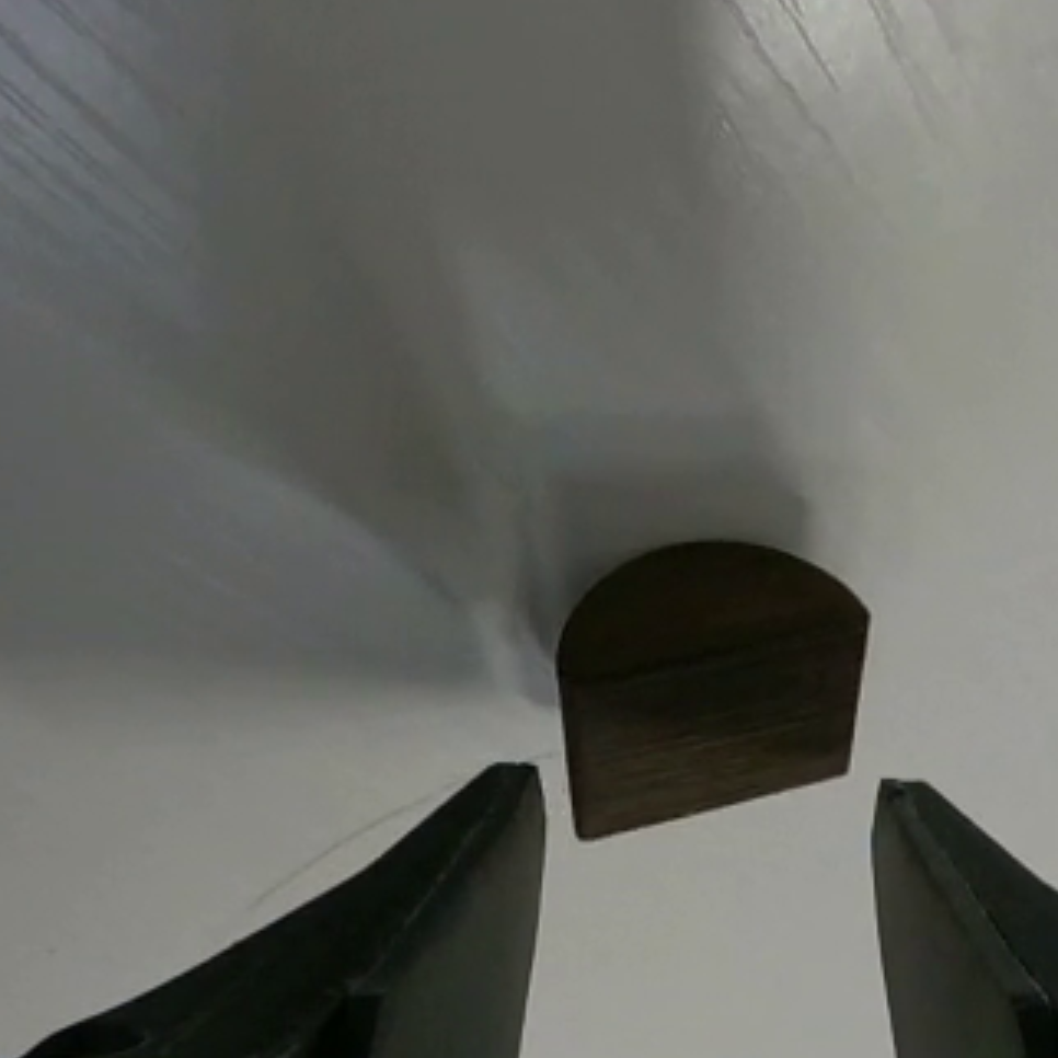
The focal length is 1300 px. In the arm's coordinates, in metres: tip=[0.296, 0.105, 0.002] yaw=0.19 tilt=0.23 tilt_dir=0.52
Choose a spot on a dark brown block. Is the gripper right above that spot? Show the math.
Dark brown block: pixel (708, 658)
Going straight down, the gripper lands at: (693, 786)
Error right in the image ~ 0.002 m
Error up in the image ~ 0.020 m
Image right, in the arm's axes = (cos(yaw), sin(yaw)) = (cos(0.19), sin(0.19)) = (0.982, 0.189)
Image up, in the arm's axes = (-sin(yaw), cos(yaw)) = (-0.189, 0.982)
Move = error right * image right + error up * image up = 0.002 * (0.982, 0.189) + 0.020 * (-0.189, 0.982) = (-0.002, 0.020) m
Goal = tip + move = (0.296, 0.105) + (-0.002, 0.020) = (0.294, 0.125) m
Distance to move = sqrt((-0.002)**2 + 0.020**2) = 0.02010 m
Lined up (within 0.02 m)? 0.02010 >= 0.02, so no
